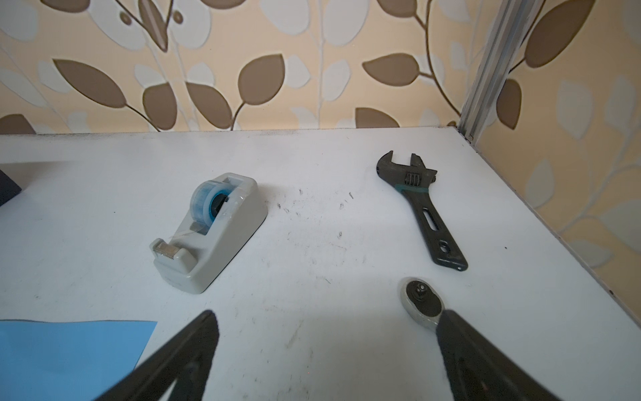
### I need the distance from the fingertips to the paper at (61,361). Measure in m. Digits only.
0.231

